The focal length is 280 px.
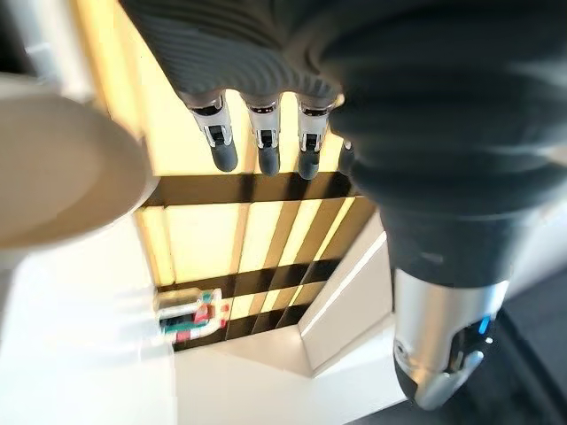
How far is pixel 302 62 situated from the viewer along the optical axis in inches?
2.72

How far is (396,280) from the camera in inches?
3.73

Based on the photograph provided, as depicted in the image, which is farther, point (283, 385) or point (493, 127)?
point (283, 385)

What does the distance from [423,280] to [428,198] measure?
3.2 centimetres

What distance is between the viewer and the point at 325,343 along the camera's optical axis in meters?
1.31

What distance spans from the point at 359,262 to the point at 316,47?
3.416ft

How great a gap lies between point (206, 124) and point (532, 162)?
12.7 cm

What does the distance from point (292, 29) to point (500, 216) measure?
2.42 inches

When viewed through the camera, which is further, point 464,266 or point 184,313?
point 184,313

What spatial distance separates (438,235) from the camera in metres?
0.07

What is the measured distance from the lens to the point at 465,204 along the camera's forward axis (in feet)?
0.20

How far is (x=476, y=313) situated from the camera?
0.09 metres

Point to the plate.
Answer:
(62, 178)

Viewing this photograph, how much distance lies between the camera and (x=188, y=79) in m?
0.10

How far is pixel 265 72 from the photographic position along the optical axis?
0.09 meters

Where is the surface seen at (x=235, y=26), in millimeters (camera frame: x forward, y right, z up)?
(71, -14, 52)

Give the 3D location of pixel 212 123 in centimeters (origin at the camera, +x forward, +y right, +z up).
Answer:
(13.7, -3.8, 5.2)

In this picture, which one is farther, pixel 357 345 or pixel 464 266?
pixel 357 345
